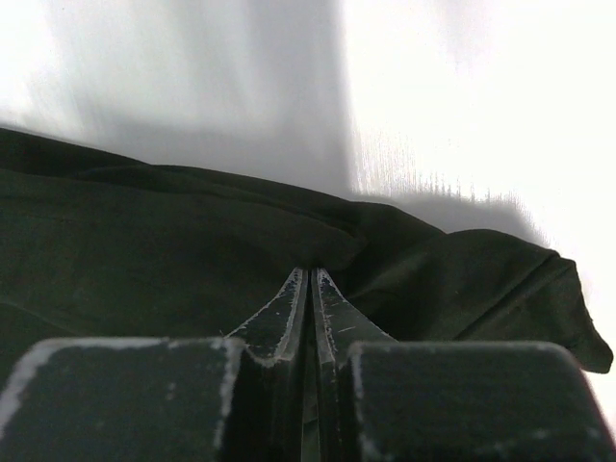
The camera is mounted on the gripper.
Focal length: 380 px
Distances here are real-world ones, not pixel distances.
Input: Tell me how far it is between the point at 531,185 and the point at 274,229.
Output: That's roughly 10.9 centimetres.
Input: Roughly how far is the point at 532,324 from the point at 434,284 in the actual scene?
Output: Estimated: 4.7 centimetres.
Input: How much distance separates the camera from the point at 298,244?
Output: It's 16.1 centimetres away.
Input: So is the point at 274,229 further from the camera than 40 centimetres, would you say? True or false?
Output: False
